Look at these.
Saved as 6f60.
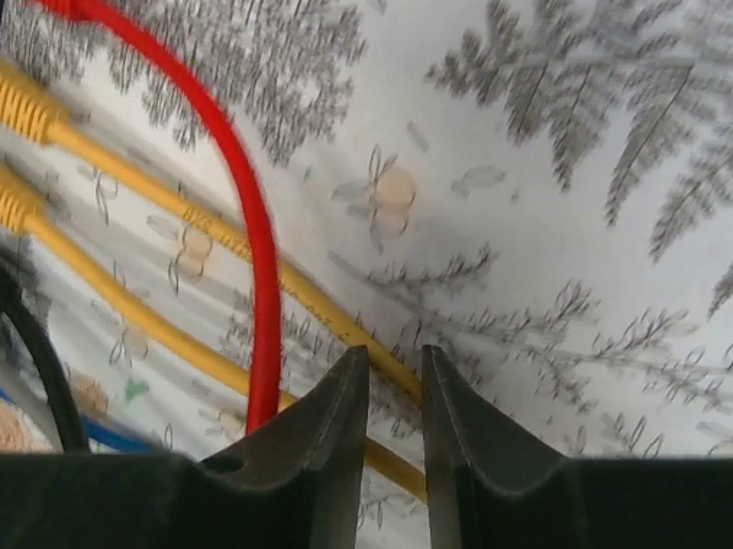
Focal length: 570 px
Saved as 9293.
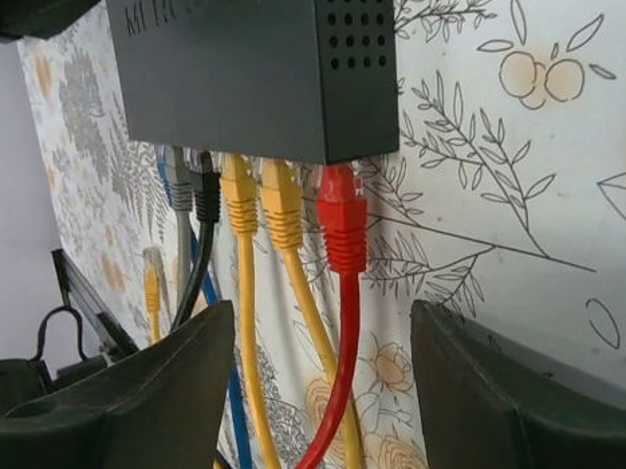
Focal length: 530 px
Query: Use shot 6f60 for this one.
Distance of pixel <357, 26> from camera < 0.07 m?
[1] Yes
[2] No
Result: 2
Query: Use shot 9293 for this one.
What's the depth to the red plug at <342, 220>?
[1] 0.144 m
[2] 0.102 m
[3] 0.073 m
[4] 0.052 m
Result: 1
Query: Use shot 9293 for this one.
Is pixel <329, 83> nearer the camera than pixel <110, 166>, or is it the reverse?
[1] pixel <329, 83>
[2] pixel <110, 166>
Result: 1
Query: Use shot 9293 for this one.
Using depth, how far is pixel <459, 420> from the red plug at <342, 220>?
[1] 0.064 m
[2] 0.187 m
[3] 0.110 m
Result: 1
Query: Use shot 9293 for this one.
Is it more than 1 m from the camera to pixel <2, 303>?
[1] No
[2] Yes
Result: 1
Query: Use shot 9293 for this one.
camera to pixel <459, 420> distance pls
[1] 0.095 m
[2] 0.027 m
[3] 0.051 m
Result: 1
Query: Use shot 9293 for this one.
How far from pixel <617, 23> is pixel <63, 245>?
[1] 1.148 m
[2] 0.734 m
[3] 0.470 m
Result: 2
